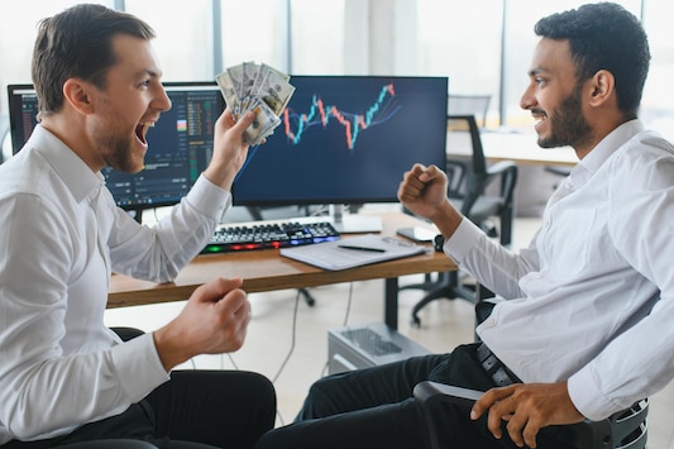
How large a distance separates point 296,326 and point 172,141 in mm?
1734

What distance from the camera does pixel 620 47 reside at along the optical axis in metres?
1.53

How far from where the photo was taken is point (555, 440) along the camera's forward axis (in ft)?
4.62

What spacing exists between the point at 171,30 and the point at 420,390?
5.45 meters

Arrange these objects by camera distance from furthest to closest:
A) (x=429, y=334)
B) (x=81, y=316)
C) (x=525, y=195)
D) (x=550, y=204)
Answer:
(x=525, y=195)
(x=429, y=334)
(x=550, y=204)
(x=81, y=316)

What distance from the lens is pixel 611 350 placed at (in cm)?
132

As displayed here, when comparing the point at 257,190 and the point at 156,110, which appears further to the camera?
the point at 257,190

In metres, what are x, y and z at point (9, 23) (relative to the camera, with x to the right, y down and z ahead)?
(-2.17, -1.33, 5.24)

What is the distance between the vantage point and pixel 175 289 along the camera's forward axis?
1845 mm

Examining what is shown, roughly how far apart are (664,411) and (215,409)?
1.87m

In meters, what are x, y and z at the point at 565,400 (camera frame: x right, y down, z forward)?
(0.39, 0.30, 1.35)

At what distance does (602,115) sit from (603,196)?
0.21m

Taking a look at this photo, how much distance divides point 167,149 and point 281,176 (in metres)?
0.34

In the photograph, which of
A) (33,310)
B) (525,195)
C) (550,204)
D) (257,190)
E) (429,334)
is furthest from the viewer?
(525,195)

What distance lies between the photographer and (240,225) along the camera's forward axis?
7.73 feet

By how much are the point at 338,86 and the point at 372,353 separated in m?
0.79

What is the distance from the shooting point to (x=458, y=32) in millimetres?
7435

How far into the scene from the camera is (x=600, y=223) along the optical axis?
1.43 metres

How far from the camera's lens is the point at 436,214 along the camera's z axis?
1938 mm

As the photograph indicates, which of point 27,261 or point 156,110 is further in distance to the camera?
point 156,110

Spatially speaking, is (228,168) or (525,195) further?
(525,195)

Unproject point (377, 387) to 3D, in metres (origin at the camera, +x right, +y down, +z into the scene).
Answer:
(0.09, 0.37, 1.79)

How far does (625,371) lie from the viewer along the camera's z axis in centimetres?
129
